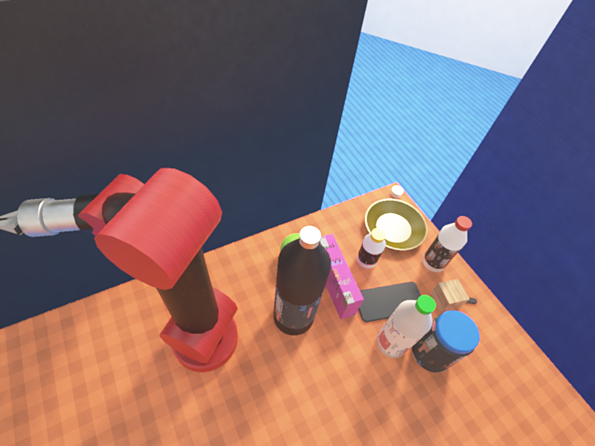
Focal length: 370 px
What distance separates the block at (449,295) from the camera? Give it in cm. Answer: 79.9
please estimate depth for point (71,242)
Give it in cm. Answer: 107.5
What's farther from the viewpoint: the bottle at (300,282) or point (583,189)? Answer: point (583,189)
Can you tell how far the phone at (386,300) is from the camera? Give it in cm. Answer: 82.5
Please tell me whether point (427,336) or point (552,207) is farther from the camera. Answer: point (552,207)
